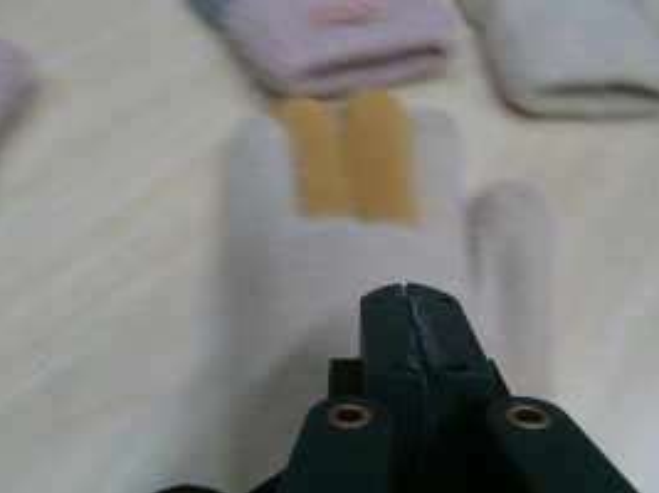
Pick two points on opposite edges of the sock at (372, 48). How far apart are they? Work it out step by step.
Actual size: about 8.7 cm
Edges: (235, 48), (452, 48)
Apparent size = 452 - 235 = 217 px
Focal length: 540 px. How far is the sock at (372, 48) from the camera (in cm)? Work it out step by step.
Distance = focal length * actual size / apparent size = 540 * 8.7 / 217 = 21.6 cm
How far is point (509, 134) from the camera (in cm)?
20.0
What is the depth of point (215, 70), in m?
0.199
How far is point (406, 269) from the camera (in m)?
0.167
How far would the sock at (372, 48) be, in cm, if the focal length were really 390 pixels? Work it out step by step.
Distance = focal length * actual size / apparent size = 390 * 8.7 / 217 = 15.6 cm
